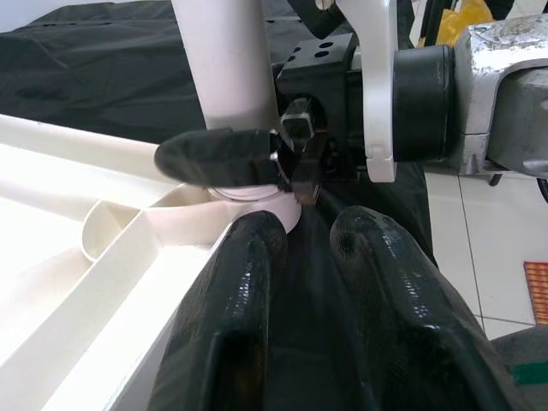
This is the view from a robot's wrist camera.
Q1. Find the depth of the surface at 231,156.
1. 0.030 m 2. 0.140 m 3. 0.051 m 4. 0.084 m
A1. 2. 0.140 m

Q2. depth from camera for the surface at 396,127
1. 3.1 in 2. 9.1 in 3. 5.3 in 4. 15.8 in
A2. 3. 5.3 in

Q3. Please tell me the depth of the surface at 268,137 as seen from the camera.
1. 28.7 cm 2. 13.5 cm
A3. 2. 13.5 cm

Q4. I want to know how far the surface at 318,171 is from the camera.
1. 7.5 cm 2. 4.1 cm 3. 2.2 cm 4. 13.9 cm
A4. 4. 13.9 cm

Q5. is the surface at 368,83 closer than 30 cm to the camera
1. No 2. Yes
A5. 2. Yes

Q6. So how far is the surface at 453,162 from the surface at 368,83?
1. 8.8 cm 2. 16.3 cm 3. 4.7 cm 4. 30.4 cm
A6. 3. 4.7 cm

